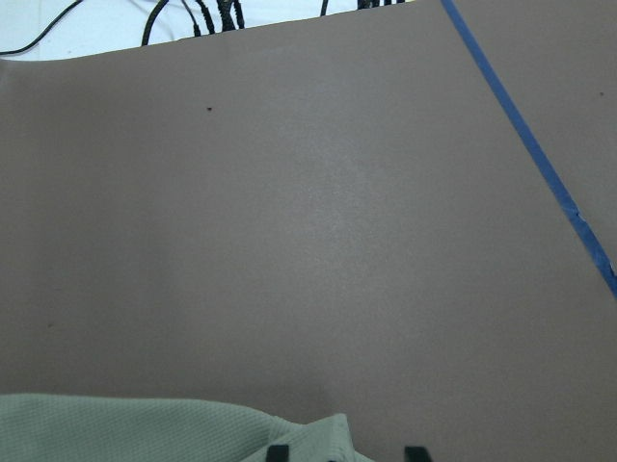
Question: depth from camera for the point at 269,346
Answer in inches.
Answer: 9.7 inches

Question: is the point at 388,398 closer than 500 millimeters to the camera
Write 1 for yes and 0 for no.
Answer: 1

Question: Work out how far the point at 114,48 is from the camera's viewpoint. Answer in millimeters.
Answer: 506 millimeters

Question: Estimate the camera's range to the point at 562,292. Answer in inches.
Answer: 10.4 inches

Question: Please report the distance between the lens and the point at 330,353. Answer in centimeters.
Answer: 24.5 centimeters

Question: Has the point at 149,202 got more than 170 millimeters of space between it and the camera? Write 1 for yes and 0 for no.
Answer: 1

